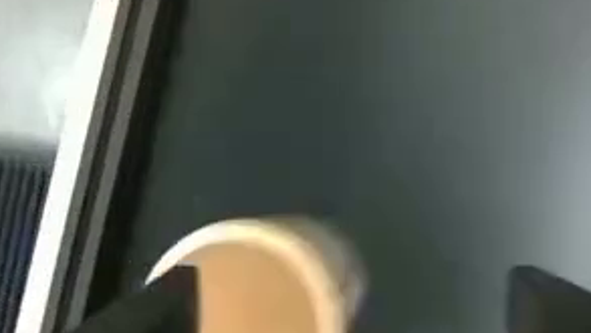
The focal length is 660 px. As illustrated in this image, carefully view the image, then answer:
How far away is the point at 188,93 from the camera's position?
0.311 metres

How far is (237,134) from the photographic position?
305mm

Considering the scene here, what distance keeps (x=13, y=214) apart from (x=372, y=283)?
1.524ft

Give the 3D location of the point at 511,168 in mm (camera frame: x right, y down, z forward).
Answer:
(93, 1, 282)

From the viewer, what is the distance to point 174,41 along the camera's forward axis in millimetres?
313

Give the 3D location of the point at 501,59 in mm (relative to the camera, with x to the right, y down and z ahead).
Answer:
(90, -47, 286)

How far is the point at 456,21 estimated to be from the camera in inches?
11.43

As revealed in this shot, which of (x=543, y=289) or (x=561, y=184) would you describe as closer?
(x=543, y=289)

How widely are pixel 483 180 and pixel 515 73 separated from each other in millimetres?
49

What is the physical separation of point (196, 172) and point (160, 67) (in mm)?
53

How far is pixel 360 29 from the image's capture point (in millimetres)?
298

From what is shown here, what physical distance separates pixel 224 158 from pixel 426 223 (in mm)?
97

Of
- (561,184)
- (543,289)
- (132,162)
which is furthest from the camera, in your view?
(132,162)

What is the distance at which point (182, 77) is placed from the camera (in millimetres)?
312

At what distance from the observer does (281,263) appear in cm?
18.7

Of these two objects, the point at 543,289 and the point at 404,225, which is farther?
the point at 404,225

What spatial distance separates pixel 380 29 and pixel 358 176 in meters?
0.067

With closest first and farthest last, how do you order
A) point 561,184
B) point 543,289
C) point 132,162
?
1. point 543,289
2. point 561,184
3. point 132,162

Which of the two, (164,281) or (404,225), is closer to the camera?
(164,281)

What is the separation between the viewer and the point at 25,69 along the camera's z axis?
1264mm

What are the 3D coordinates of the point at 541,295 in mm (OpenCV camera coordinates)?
(36, 19, 94)

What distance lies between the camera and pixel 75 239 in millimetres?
300
